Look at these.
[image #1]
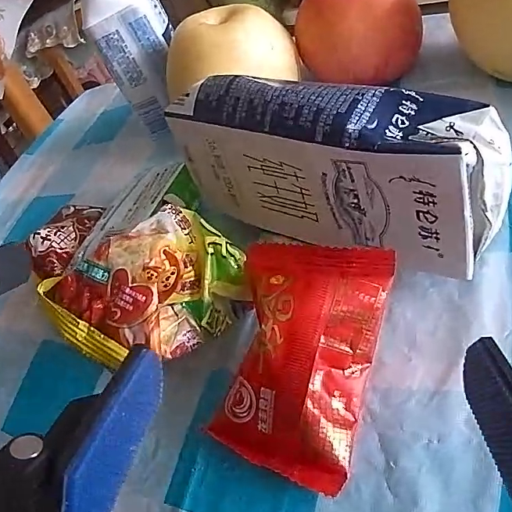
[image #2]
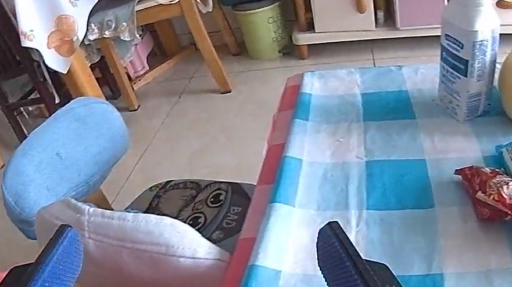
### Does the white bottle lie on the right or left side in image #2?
Right.

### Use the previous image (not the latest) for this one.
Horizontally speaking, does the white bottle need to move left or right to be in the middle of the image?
Right.

